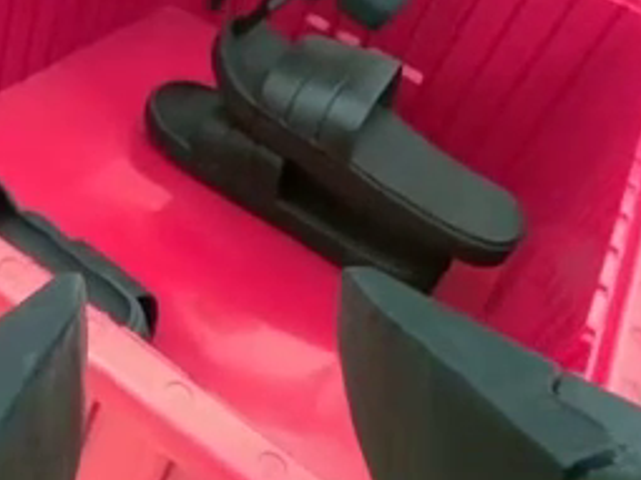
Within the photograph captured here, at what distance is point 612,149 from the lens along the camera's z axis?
56.5 cm

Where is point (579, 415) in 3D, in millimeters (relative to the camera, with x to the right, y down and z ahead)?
(20, 14, 73)

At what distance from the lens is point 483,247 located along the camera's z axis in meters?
0.572

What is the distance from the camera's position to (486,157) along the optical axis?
0.747 meters

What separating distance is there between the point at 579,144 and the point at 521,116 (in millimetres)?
57

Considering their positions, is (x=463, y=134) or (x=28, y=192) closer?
(x=28, y=192)

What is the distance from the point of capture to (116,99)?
25.98 inches

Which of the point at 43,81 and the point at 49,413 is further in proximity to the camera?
the point at 43,81

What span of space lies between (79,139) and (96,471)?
1.272 ft

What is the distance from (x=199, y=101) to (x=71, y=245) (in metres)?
0.225

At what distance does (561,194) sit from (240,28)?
26.5cm

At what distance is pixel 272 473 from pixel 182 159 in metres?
0.419

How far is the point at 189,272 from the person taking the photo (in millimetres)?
559

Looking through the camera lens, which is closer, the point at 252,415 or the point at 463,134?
the point at 252,415

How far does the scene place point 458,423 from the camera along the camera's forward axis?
0.262 ft

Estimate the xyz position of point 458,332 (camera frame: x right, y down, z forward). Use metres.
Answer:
(0.014, 0.009, 0.090)

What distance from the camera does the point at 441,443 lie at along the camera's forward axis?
0.083m

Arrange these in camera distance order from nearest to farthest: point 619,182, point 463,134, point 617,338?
point 617,338 → point 619,182 → point 463,134

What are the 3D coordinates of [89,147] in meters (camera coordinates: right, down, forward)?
(-0.178, -0.071, 0.607)

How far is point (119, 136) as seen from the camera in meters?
0.627

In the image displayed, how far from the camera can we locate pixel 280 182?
0.606 m

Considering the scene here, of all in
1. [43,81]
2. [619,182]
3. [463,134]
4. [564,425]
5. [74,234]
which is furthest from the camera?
[463,134]

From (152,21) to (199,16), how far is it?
5.6 centimetres
